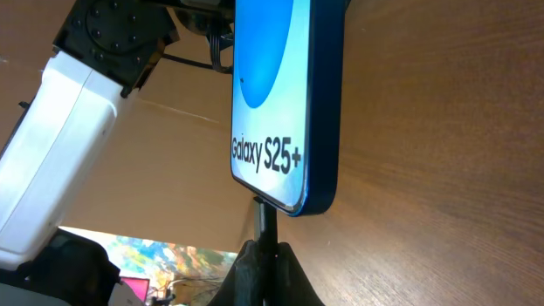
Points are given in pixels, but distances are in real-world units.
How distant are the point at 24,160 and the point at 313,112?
253 mm

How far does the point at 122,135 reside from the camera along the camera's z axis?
2.576 ft

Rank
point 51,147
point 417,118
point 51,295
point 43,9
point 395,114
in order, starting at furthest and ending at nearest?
point 43,9, point 395,114, point 417,118, point 51,295, point 51,147

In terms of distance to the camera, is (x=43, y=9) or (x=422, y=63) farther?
(x=43, y=9)

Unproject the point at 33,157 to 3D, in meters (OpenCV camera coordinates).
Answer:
(-0.184, 0.003, 0.217)

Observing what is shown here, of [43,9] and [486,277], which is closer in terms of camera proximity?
[486,277]

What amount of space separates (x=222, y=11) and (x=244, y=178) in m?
0.111

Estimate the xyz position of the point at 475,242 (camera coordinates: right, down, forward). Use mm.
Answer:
(190, 84, 262)

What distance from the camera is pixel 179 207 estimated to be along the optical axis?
854 millimetres

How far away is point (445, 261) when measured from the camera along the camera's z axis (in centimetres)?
28.3

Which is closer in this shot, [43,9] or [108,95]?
[108,95]

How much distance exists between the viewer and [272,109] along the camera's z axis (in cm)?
7.9

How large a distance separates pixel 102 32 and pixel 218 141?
668mm

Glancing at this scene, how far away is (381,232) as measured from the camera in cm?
37.3

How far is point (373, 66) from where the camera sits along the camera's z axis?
0.480 metres

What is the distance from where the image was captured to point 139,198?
814mm

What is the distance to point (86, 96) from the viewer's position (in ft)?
0.708

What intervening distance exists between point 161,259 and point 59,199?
2344 millimetres

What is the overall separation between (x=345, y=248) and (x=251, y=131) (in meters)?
0.385

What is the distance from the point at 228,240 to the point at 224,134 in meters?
0.341

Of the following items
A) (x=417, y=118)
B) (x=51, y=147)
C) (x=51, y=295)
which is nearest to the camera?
(x=51, y=147)

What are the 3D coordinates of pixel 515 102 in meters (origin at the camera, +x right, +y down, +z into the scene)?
(0.226, -0.047, 0.259)

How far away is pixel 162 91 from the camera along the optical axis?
80.7cm
